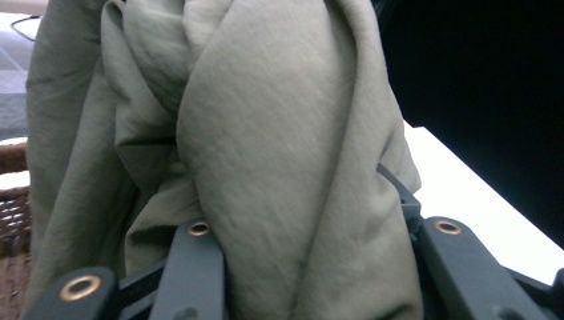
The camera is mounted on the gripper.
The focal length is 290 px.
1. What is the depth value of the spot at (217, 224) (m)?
0.069 m
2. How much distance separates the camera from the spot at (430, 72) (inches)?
48.7 in
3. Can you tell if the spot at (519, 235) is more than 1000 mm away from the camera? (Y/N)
N
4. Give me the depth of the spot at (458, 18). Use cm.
111.1 cm
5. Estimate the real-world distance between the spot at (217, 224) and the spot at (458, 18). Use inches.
54.2 in
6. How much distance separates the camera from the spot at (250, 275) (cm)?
6.6 cm
